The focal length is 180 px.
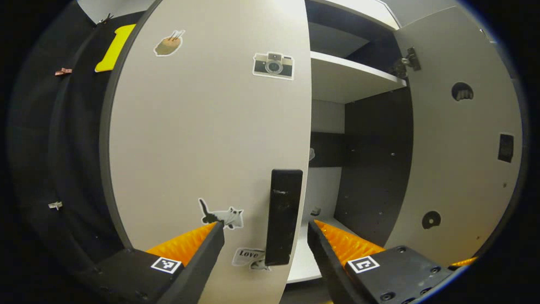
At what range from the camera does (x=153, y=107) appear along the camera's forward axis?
16.2cm

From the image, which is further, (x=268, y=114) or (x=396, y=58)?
(x=396, y=58)

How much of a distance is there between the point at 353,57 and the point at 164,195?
23.12 inches

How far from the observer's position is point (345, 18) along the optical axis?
23.9cm

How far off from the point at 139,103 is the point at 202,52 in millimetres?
104

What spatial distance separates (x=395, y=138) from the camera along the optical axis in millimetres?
311

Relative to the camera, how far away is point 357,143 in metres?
0.461

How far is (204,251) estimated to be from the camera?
0.097 m

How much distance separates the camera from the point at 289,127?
7.69 inches

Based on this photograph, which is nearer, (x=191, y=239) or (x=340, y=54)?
(x=191, y=239)

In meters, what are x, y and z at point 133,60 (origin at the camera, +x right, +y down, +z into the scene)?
(-0.181, -0.134, 0.147)

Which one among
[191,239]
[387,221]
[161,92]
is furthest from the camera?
[387,221]

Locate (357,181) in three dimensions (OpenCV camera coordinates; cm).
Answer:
(25.4, 10.1, 46.0)

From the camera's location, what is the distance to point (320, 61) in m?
0.239

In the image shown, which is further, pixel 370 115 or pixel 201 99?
pixel 370 115

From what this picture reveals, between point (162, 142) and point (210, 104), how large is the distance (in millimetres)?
74

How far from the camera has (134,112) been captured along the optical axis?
0.517 ft

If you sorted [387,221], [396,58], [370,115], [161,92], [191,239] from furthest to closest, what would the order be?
[370,115]
[387,221]
[396,58]
[161,92]
[191,239]

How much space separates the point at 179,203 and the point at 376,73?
1.274 ft

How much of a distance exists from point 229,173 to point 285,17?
0.260m

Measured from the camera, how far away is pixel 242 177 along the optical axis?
0.190 metres

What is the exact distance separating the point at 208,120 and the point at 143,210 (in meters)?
0.159

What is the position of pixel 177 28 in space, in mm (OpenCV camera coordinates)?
(-126, -189, 155)
